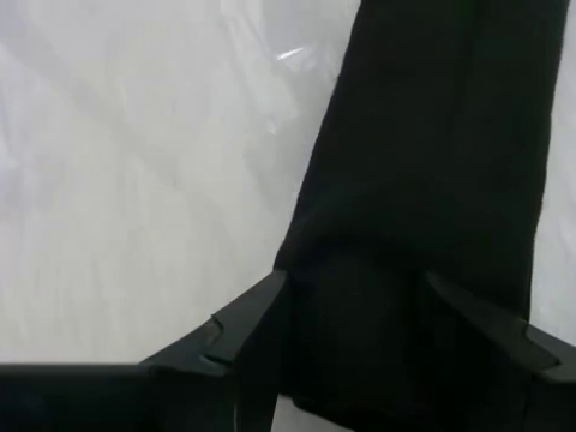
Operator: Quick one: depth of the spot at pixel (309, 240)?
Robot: 118 millimetres
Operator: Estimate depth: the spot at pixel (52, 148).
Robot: 153 millimetres
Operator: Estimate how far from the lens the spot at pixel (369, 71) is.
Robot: 134 millimetres
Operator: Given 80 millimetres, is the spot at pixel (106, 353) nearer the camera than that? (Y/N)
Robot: N
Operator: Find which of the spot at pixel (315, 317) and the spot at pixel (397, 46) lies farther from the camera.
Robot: the spot at pixel (397, 46)
